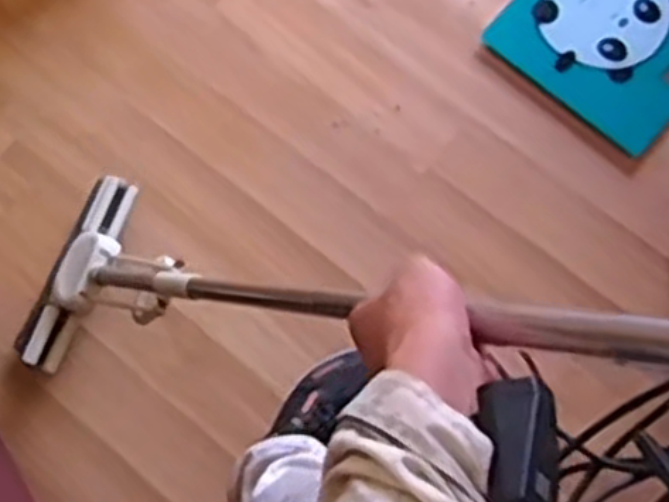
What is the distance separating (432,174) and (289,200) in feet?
0.614

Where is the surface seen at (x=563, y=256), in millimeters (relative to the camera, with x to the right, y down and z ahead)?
(276, 3, 1342)

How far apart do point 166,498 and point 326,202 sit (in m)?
0.412

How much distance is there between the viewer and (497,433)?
0.504 m

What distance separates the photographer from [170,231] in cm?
127.7

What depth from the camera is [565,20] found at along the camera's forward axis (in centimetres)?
139.0

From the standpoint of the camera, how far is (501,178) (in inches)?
53.14

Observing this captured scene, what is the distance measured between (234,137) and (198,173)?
66 millimetres

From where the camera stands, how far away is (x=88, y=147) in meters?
1.276

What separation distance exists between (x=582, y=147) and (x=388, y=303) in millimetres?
831

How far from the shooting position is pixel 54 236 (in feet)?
4.140

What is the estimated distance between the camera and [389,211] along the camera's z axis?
1.309 meters

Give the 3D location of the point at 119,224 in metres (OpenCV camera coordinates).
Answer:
(-0.261, -0.031, 1.199)

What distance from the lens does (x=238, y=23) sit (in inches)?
52.48

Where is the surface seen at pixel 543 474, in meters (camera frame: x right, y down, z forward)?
(0.090, 0.099, 0.494)

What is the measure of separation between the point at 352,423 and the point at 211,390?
74.7cm

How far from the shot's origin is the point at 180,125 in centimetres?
130.1
